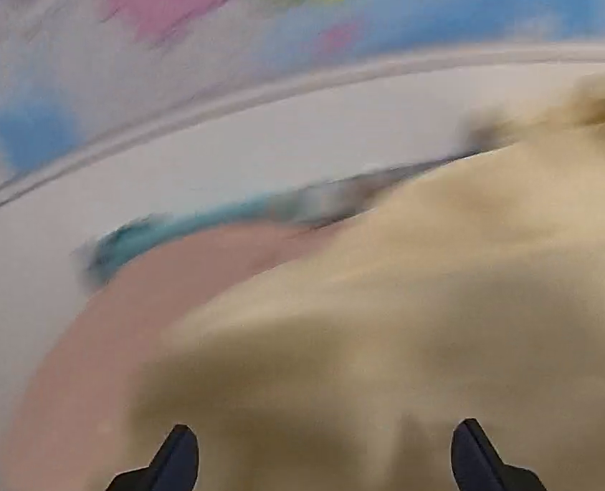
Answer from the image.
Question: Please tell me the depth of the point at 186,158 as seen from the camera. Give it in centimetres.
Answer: The depth of the point at 186,158 is 40.5 centimetres.

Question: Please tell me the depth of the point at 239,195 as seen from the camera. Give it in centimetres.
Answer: The depth of the point at 239,195 is 42.6 centimetres.

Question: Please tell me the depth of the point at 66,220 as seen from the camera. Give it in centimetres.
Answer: The depth of the point at 66,220 is 43.5 centimetres.

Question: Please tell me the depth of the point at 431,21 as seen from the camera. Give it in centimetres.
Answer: The depth of the point at 431,21 is 33.4 centimetres.

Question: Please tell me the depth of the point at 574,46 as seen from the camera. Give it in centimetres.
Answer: The depth of the point at 574,46 is 33.4 centimetres.

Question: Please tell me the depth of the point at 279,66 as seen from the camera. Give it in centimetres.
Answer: The depth of the point at 279,66 is 36.0 centimetres.

